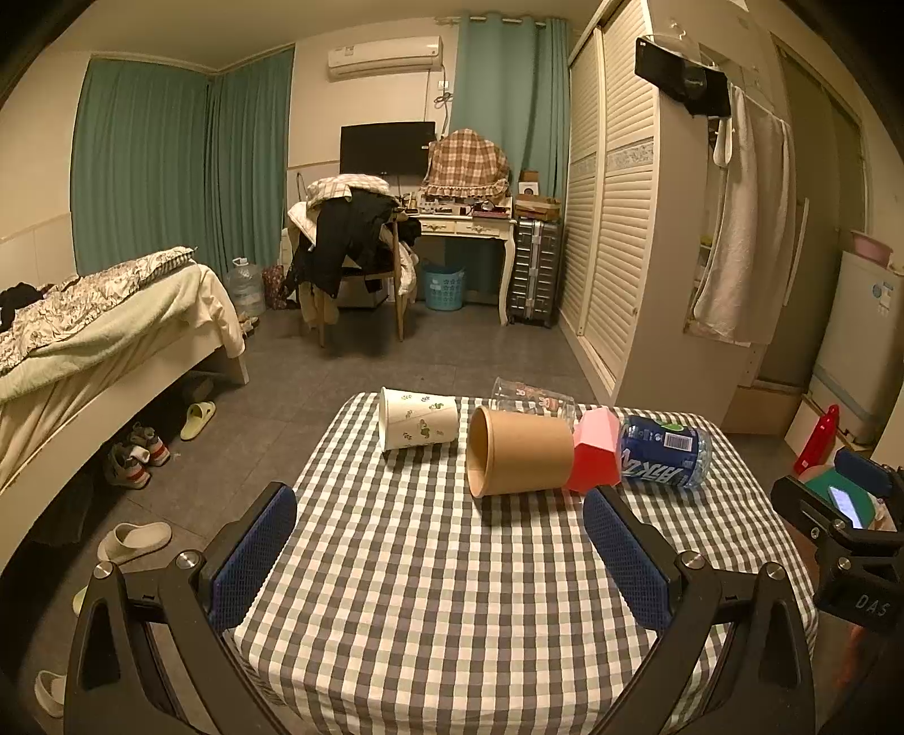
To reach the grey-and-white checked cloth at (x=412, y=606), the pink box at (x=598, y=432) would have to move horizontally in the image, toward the left.
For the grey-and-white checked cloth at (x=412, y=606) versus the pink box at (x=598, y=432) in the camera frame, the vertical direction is down.
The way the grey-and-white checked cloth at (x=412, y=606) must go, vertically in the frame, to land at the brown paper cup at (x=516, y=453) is up.
